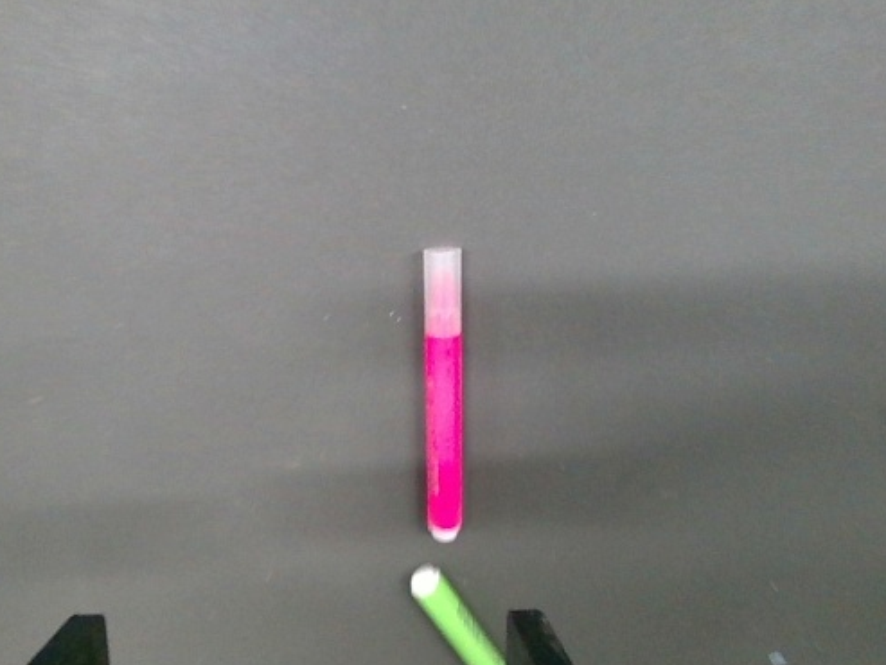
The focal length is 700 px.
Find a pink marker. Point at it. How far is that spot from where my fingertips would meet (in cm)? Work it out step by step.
Where the fingertips would meet: pixel (310, 659), depth: about 16.4 cm
Pink marker: pixel (443, 261), depth: about 29.1 cm
Forward = object depth - fingertip depth = 29.1 - 16.4 = 12.7 cm
Right of the fingertips: about 4.7 cm
Down from the fingertips: about -11.8 cm
Straight-line distance = sqrt(forward^2 + right^2 + down^2) = sqrt(12.7^2 + 4.7^2 + (-11.8)^2) = 18.0 cm
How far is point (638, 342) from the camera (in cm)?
30.8
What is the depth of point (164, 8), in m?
0.26
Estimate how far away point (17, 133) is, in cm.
27.8
